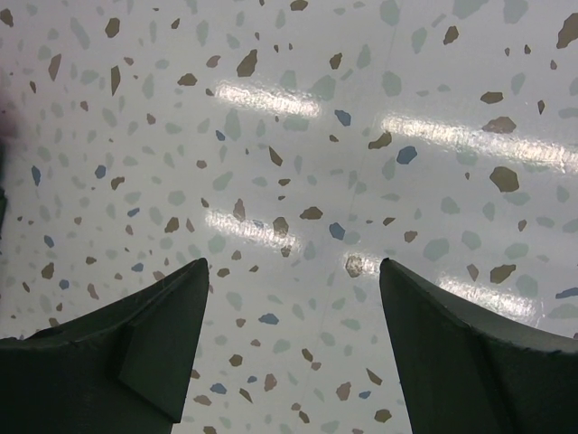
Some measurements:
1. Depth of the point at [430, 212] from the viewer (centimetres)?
27.3 cm.
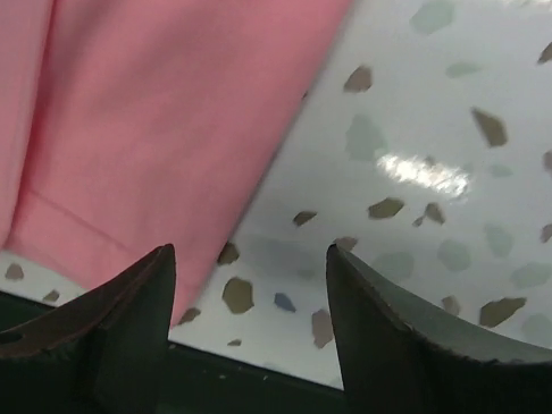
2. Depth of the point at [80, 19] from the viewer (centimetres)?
16.1 cm.
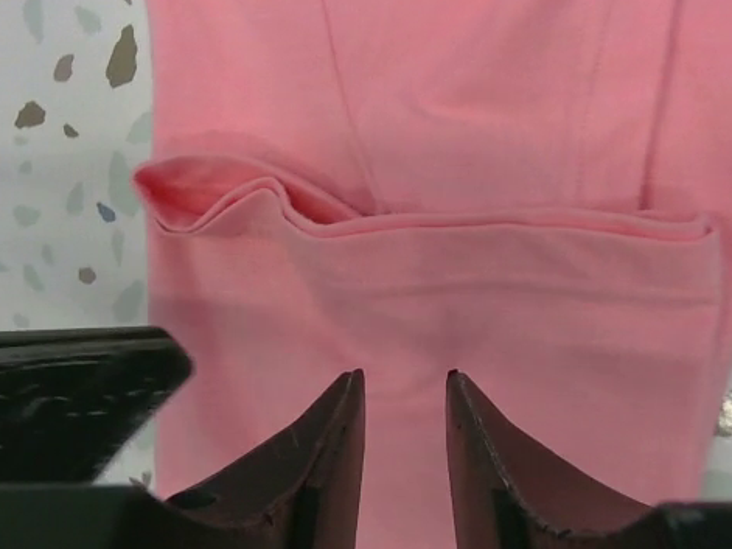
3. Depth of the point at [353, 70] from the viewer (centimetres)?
21.7 cm.
